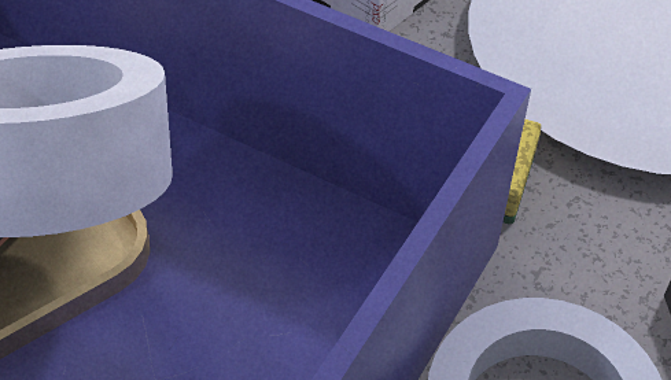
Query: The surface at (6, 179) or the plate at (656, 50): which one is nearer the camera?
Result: The surface at (6, 179)
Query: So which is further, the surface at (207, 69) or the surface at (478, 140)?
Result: The surface at (207, 69)
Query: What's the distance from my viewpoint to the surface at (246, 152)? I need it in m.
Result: 0.612 meters
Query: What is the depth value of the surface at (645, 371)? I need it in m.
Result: 0.499 meters
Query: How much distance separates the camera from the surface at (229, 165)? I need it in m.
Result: 0.606 meters
